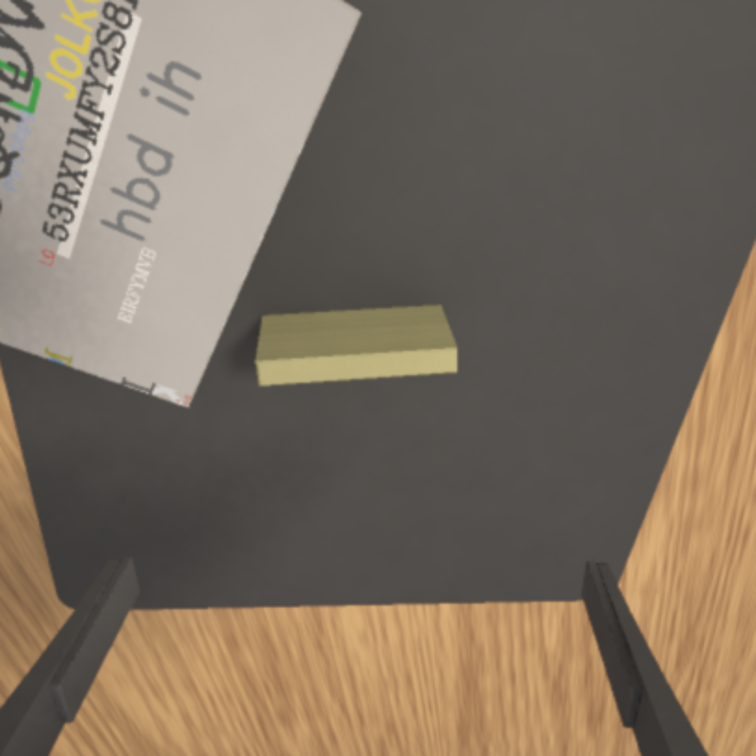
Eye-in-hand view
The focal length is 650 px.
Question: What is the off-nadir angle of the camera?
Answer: 31 deg.

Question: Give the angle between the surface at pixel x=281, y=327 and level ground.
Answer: 90 deg.

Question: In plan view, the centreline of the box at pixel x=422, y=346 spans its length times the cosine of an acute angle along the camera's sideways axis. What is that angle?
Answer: 2 deg.

